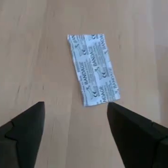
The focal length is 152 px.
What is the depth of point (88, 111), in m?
0.17
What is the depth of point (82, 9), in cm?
20.8
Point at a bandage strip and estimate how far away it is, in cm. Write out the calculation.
Pixel: (93, 68)
Edges: (86, 34), (102, 103)
Size in the image = sqrt((102 - 86)^2 + (103 - 34)^2) = 71 px
True size: about 9.1 cm
Depth = focal length * true size / size in the image = 152 * 9.1 / 71 = 19.5 cm
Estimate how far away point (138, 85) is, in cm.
21.3
